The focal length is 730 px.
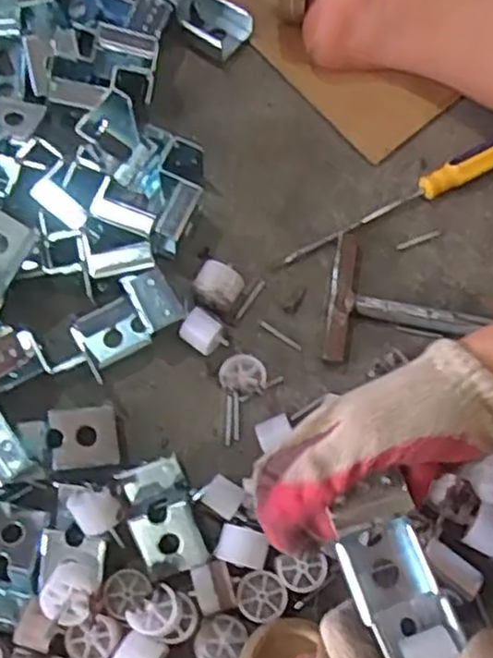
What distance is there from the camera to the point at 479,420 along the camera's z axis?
363 millimetres

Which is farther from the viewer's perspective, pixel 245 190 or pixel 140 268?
pixel 245 190

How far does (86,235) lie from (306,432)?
0.264m

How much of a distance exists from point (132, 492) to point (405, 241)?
0.974ft

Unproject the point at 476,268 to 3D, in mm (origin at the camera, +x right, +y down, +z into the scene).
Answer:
(186, -48, 604)

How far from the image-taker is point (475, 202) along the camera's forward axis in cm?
62.2

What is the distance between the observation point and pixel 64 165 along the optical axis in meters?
0.578

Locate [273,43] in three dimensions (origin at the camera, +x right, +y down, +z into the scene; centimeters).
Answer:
(2.3, -24.8, 65.7)

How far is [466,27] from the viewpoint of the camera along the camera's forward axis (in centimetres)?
59.2

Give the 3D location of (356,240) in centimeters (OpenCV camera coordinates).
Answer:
(8.8, -7.0, 59.7)

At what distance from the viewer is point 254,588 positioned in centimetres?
50.6

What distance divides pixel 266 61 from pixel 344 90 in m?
0.074

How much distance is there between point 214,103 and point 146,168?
0.309 feet

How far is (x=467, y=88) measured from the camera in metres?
0.615

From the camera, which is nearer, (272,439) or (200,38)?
(272,439)

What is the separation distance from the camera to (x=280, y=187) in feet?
2.044

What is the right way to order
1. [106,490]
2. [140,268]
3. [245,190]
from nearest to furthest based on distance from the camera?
[106,490] < [140,268] < [245,190]

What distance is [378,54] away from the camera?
0.621m

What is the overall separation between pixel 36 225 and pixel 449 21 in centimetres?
35.9

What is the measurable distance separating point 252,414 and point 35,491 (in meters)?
0.174

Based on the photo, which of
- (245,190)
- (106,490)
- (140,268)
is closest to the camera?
(106,490)

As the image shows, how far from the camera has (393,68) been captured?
63.0 cm

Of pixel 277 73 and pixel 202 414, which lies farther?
pixel 277 73
